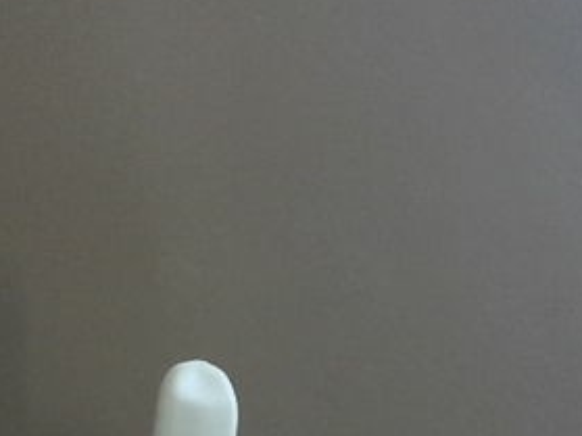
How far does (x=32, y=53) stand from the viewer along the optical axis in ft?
0.910

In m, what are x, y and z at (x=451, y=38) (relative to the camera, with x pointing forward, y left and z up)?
(0.342, -0.056, 0.063)

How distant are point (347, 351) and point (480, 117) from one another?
10.1 cm

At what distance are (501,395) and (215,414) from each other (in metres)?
0.129

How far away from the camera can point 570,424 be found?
0.318m

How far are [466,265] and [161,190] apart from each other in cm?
10.5

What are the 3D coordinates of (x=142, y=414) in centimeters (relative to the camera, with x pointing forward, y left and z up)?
(26.1, 4.0, -5.3)

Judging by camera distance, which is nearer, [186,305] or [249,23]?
[186,305]

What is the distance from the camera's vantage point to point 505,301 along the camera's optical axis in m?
0.321

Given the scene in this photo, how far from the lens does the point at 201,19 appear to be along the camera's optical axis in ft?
0.994

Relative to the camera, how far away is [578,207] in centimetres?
34.5

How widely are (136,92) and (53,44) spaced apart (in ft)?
0.088

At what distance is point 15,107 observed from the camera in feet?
0.889

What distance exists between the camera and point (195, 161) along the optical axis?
11.38 inches

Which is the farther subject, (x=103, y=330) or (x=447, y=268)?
(x=447, y=268)

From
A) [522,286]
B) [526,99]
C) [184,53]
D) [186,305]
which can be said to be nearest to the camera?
[186,305]

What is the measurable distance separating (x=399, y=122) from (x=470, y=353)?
8.0cm

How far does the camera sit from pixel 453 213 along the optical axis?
1.057 ft

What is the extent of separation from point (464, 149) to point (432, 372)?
0.079m

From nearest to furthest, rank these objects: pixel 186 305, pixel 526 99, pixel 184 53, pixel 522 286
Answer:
pixel 186 305
pixel 184 53
pixel 522 286
pixel 526 99

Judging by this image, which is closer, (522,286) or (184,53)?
(184,53)

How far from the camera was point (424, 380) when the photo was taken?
30.0cm

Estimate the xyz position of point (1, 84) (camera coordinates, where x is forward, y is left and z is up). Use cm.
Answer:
(27.1, 8.0, 3.7)
